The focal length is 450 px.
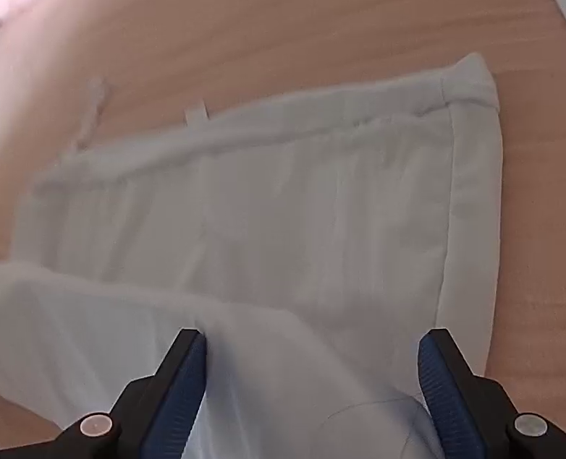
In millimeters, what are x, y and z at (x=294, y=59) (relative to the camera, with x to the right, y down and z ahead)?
(7, -111, 275)

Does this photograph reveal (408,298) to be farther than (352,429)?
Yes

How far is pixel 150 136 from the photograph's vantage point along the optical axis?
31.3cm

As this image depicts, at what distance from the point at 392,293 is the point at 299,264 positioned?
0.160ft

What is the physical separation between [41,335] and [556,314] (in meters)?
0.22

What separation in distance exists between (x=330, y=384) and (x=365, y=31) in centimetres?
22.8

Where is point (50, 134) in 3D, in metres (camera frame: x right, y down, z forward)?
(-0.259, -0.102, 0.437)

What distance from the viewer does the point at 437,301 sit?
0.535ft

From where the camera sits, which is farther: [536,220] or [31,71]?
[31,71]

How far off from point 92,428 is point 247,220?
0.17 metres

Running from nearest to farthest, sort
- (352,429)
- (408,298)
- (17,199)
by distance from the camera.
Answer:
(352,429)
(408,298)
(17,199)

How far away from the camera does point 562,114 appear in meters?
0.17

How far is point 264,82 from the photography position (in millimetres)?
281

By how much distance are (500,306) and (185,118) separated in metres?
0.24

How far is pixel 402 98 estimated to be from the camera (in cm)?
21.2

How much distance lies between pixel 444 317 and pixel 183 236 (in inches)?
5.97

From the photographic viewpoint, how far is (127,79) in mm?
388

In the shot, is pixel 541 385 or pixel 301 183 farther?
pixel 301 183

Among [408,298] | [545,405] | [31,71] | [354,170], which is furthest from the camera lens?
[31,71]

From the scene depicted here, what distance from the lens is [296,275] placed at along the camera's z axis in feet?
0.67

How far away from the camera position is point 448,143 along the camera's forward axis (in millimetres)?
192

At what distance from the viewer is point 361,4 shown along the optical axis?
0.879 feet

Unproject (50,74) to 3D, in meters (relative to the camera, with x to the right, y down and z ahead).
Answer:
(-0.330, -0.213, 0.534)
